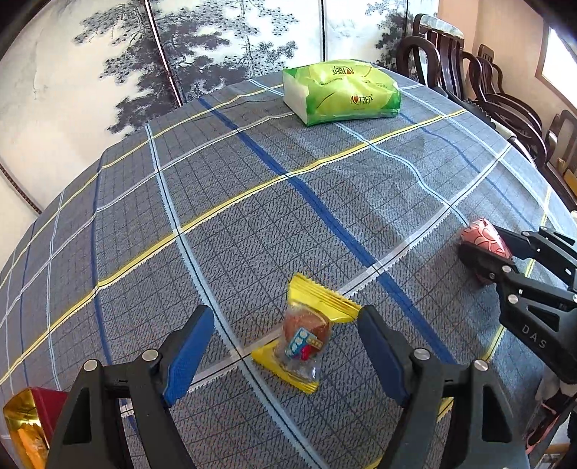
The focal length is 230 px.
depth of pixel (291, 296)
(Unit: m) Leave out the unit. 0.122
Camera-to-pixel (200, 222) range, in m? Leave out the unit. 0.177
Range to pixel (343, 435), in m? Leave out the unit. 0.089
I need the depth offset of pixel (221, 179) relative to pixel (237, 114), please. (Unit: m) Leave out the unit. -0.072
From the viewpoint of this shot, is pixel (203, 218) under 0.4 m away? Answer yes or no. yes
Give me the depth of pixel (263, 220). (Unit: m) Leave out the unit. 0.172
